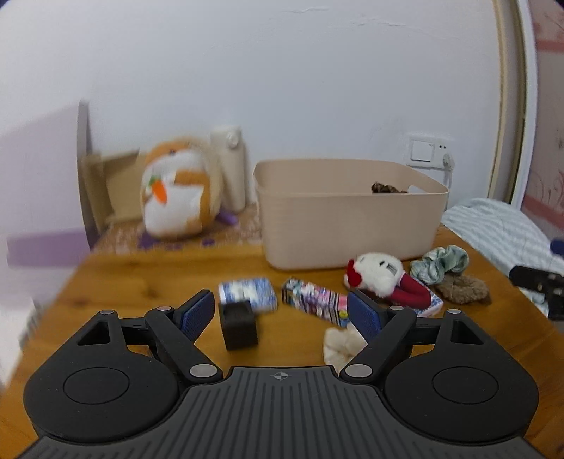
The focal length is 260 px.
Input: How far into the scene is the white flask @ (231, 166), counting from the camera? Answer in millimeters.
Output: It's roughly 504 millimeters from the lens.
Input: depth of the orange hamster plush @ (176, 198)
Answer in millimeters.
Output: Close to 396 millimeters.
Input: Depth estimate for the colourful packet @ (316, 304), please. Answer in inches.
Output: About 11.2 inches.
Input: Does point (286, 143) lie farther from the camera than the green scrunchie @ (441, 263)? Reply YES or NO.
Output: YES.
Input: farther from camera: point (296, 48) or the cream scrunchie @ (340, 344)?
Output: Farther: point (296, 48)
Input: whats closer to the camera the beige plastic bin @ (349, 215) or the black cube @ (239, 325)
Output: The black cube sits closer.
